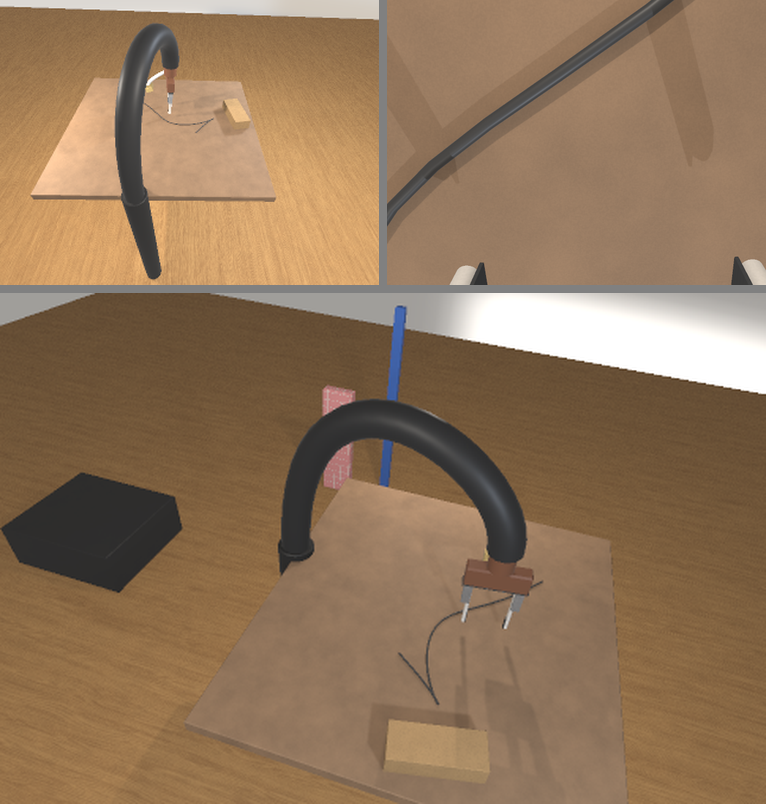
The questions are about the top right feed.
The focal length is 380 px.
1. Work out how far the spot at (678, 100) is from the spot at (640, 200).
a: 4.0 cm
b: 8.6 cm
a: 4.0 cm
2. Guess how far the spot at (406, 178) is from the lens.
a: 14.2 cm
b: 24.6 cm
a: 14.2 cm
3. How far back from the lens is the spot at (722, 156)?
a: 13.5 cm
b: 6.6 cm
a: 13.5 cm
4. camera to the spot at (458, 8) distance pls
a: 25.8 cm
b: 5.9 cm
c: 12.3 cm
c: 12.3 cm
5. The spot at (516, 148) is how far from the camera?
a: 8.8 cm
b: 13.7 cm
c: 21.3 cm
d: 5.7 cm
b: 13.7 cm
